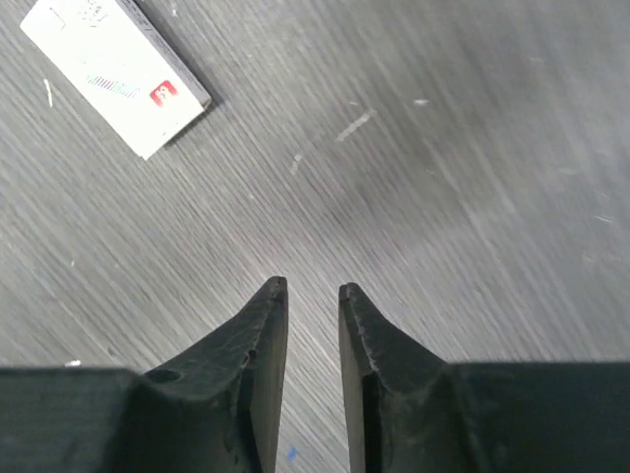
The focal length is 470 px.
Q1. Determine whether point (247, 53) is positioned farther from the camera than point (258, 257).
A1. No

Q2. What distance is point (531, 115) from the camera at? Reply in plain English.
A2. Estimated at 0.167 metres.

Q3. Quick one: depth of point (389, 225)? Reply in plain English.
A3. Approximately 0.187 metres.

Q4. Can you estimate how far point (258, 257) is from point (348, 195)? Reply in plain English.
A4. Around 0.046 metres, point to point.

Q5. Work out how far point (148, 330) is from the camera's viewpoint. Reply in plain English.
A5. Its depth is about 0.213 metres.

